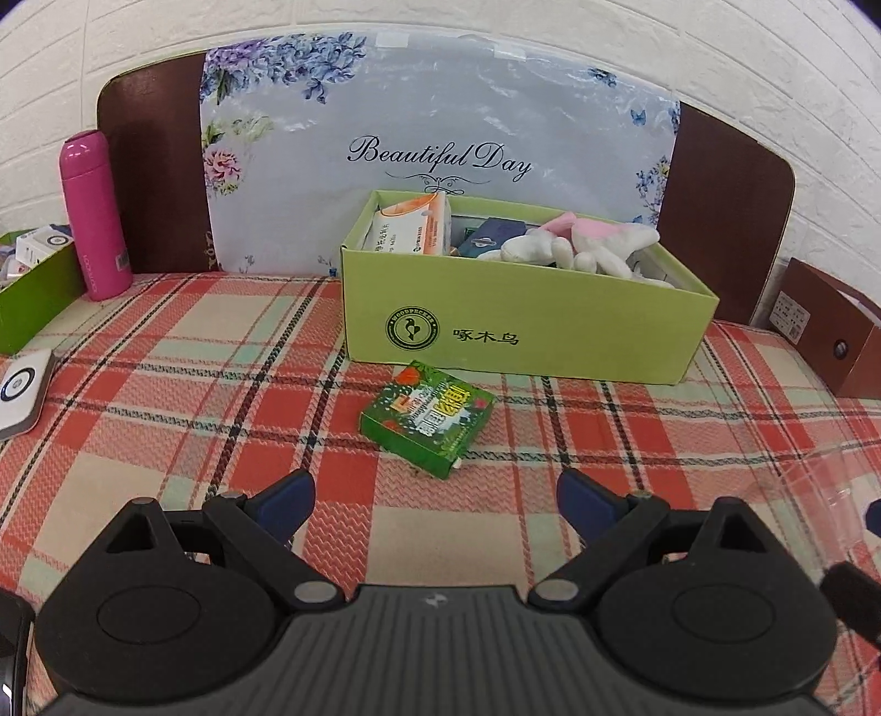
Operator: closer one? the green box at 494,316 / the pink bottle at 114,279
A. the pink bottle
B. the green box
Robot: B.
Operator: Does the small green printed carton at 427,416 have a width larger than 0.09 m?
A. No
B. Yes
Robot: A.
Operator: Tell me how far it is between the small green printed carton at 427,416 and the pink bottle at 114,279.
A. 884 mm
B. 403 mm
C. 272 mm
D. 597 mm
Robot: B.
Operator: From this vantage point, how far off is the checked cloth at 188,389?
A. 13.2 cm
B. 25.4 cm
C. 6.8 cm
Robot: B.
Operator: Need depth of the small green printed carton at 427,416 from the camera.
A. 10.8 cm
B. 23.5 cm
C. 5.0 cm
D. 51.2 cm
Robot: B.
